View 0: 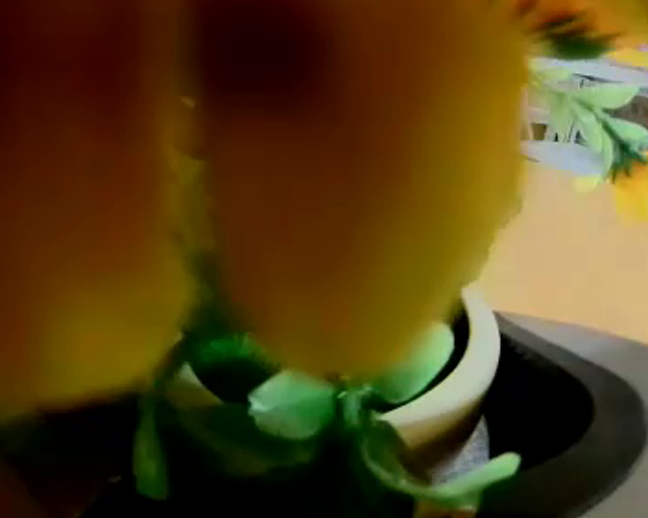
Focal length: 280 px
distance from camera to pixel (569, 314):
7.1 in
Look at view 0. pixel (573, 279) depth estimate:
8.1 in
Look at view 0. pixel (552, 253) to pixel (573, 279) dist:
1.5 in
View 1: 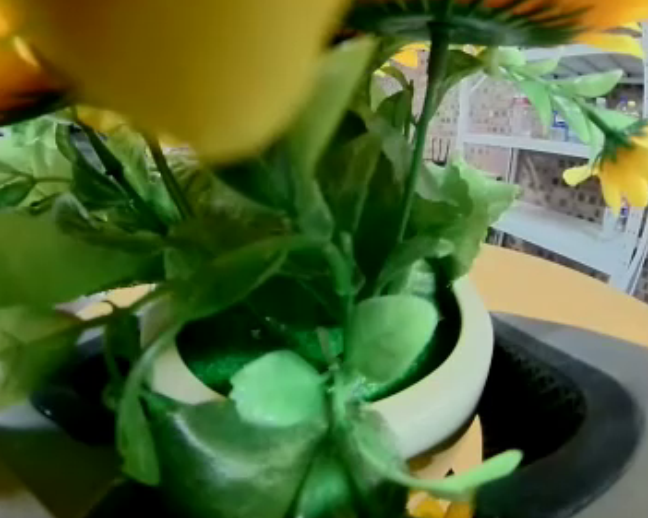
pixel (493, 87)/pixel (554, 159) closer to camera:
Pixel (554, 159)
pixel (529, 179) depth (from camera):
65.1 in
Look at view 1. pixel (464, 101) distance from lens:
52.0 in
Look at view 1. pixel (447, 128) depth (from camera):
88.5 in
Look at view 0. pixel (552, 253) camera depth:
9.3 in
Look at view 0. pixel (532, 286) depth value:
8.1 in
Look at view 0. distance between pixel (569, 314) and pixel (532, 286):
1.5 in
